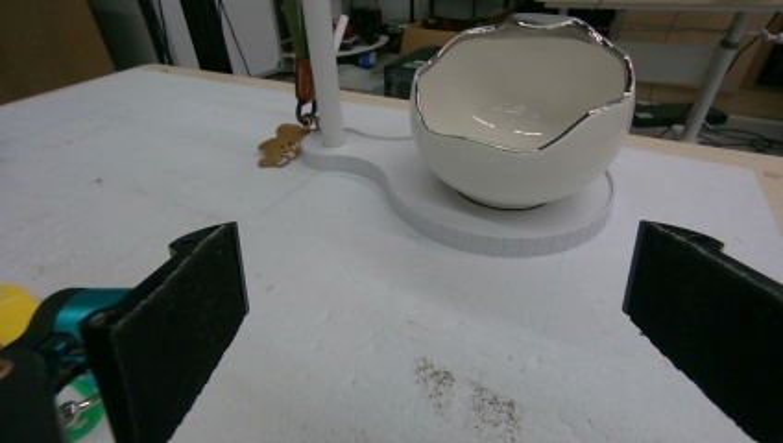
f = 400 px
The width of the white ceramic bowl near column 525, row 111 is 12.6 cm.
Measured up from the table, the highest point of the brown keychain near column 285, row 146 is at 7.8 cm.
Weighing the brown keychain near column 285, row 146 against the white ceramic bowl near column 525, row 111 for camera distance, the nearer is the white ceramic bowl.
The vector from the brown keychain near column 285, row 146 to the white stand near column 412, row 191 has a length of 13.9 cm.
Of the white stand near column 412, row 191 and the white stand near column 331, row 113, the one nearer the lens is the white stand near column 412, row 191.
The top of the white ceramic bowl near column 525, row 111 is 11.3 cm above the table.
